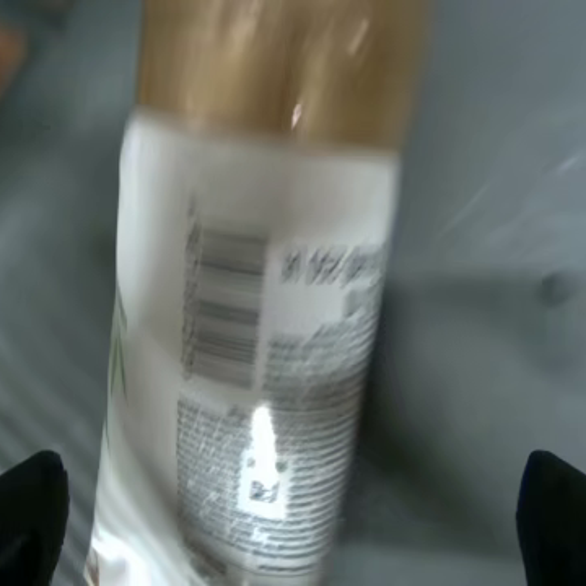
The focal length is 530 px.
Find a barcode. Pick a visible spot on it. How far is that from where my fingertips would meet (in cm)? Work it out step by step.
Where the fingertips would meet: pixel (278, 481), depth ≈ 9.5 cm
Barcode: pixel (225, 292), depth ≈ 8.0 cm
Forward = object depth - fingertip depth = 8.0 - 9.5 = -1.5 cm
Right of the fingertips ≈ -0.8 cm
Down from the fingertips ≈ -3.4 cm
Total distance = √(forward² + right² + down²) = √((-1.5)² + (-0.8)² + (-3.4)²) = 3.8 cm
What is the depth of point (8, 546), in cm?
7.9
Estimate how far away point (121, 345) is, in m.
0.10
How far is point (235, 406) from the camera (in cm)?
8.7
